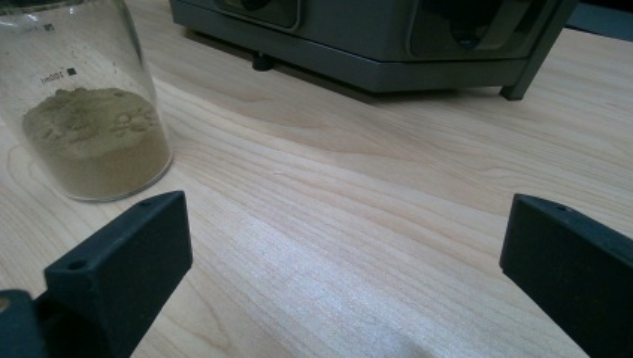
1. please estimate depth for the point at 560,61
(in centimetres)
I'd say 33.6 centimetres.
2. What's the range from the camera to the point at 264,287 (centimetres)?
14.6 centimetres from the camera.
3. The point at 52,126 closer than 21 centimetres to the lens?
yes
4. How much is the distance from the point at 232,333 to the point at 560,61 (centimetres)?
They're about 40.0 centimetres apart.
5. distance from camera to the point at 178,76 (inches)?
Somewhere near 11.5 inches.
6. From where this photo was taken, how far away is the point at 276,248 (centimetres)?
The camera is 16.1 centimetres from the point at 276,248.
